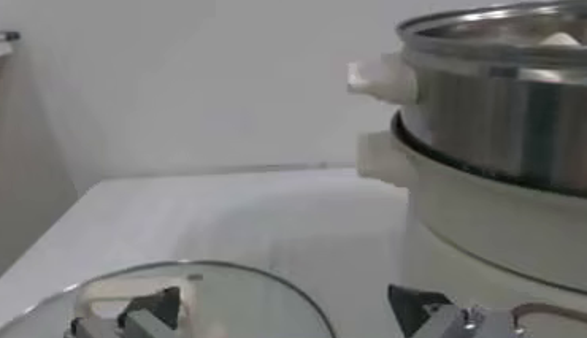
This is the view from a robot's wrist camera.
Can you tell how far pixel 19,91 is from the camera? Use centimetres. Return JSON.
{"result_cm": 72.7}
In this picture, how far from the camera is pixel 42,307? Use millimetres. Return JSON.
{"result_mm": 457}
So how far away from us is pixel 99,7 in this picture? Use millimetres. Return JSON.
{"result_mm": 686}
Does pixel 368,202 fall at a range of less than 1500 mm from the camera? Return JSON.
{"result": true}
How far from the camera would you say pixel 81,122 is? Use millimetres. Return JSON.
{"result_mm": 741}
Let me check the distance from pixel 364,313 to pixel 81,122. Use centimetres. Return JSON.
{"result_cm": 51.4}
